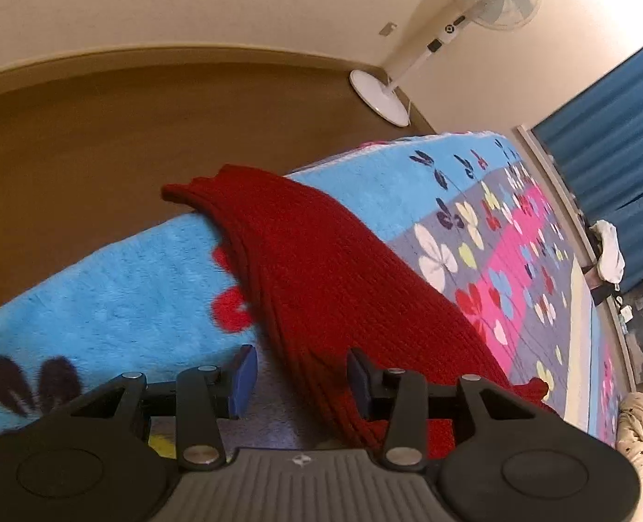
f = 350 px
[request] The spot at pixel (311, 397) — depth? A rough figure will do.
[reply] About 6 inches.
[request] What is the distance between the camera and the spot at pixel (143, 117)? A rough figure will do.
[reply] Close to 31 inches.
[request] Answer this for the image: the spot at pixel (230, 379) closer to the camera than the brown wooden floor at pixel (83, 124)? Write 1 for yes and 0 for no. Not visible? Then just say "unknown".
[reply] 1
